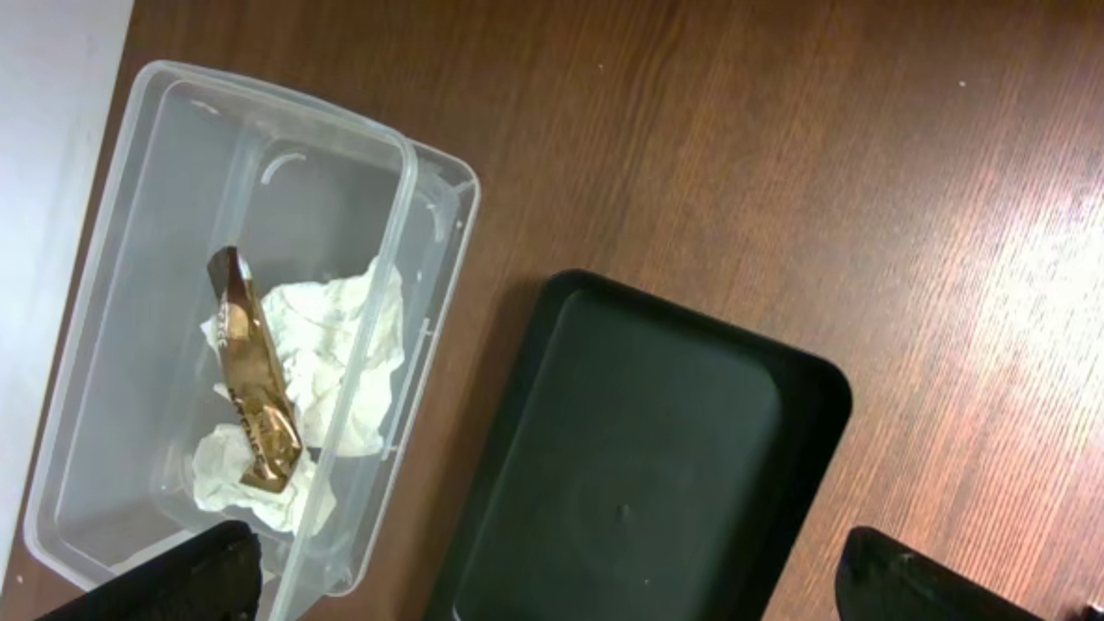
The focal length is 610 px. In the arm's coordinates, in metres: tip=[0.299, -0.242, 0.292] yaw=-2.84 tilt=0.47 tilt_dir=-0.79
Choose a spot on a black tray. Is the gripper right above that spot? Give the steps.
Black tray: at (668, 427)
Going straight down, the gripper lands at: (655, 384)
Gap right in the image ≈ 0.008 m
Gap up in the image ≈ -0.028 m
Image right, in the arm's axes = (cos(yaw), sin(yaw)) = (cos(-2.84), sin(-2.84)) = (-0.955, -0.297)
Image up, in the arm's axes = (-sin(yaw), cos(yaw)) = (0.297, -0.955)
Move = gap right · image right + gap up · image up = 0.008 · (-0.955, -0.297) + (-0.028) · (0.297, -0.955) = (-0.016, 0.024) m
Target = tip + move = (0.299, -0.242) + (-0.016, 0.024) = (0.283, -0.218) m
Distance to move = √((-0.016)² + 0.024²) = 0.029 m
Lined up (within 0.02 m)? 0.029 ≥ 0.02, so no
